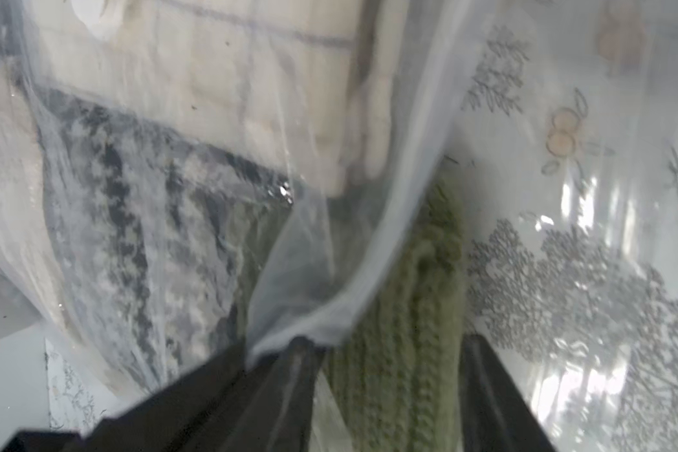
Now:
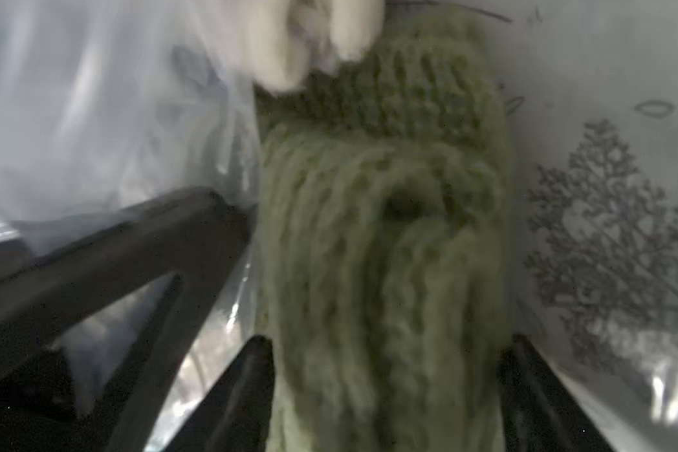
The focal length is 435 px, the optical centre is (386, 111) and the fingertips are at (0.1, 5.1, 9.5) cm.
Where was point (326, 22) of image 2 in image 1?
[363, 155]
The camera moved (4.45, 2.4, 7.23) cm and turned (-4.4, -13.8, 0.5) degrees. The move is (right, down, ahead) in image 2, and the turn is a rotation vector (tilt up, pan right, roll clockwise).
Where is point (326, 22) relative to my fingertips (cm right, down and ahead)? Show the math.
Match in image 1: (363, 155)
Lens distortion: small
Without the rotation = (363, 155) rotated by (4.4, 13.8, -0.5) degrees = (469, 121)
Parallax in x = 469 - 326 = 143 px
Pixels from centre = 469 - 386 = 83 px
Depth = (focal length * move right - pixels from centre * move ahead) / parallax = (435 * 4.45 - 83 * 7.23) / 143 = (1935.75 - 600.09) / 143 = 1335.66 / 143 = 9.3 cm
Right of the camera = (x - centre x) * depth / focal length = (326 - 386) * 9.3 / 435 = -1.3 cm
Down from the camera = (y - centre y) * depth / focal length = (22 - 111) * 9.3 / 435 = -1.9 cm
From the fingertips = (right, down, depth) - fingertips = (-1.3, -1.9, 9.3) - (0.1, 5.1, 9.5) = (-1.4, -7.0, -0.2) cm
Would the fingertips close on that exact spot? no
